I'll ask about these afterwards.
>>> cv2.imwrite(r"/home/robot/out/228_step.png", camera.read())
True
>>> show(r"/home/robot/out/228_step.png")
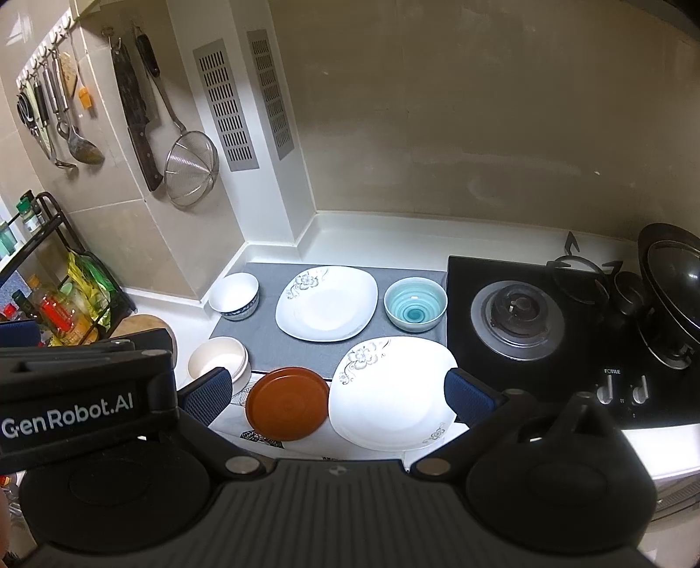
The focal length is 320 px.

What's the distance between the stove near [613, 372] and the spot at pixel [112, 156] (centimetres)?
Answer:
104 centimetres
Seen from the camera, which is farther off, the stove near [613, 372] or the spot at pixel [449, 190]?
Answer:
The spot at pixel [449, 190]
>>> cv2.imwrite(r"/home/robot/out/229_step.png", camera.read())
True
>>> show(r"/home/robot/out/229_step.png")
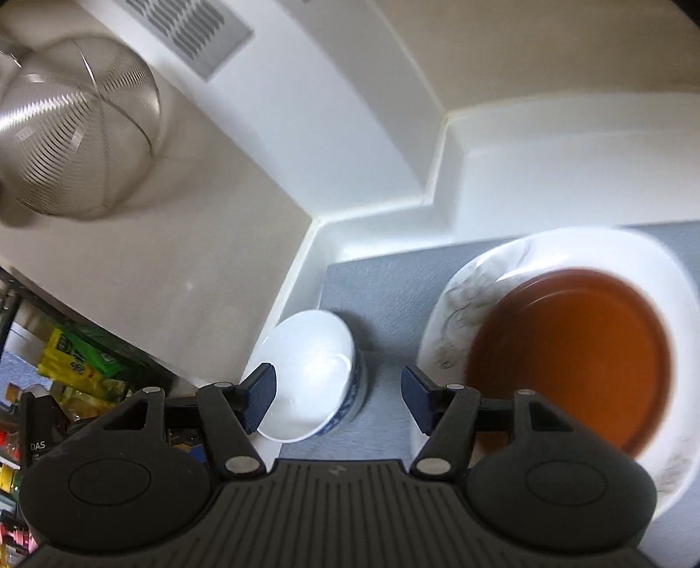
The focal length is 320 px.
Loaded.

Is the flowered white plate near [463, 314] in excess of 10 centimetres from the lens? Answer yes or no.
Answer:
Yes
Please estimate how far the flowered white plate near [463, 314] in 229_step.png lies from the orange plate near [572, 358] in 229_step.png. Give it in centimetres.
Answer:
9 centimetres
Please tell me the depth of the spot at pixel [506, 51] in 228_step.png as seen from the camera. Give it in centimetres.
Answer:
46 centimetres
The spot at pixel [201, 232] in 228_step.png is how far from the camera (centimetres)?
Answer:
69 centimetres
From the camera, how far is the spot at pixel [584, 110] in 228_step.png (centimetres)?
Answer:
48 centimetres
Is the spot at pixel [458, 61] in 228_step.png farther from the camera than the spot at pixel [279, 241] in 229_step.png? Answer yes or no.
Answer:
Yes
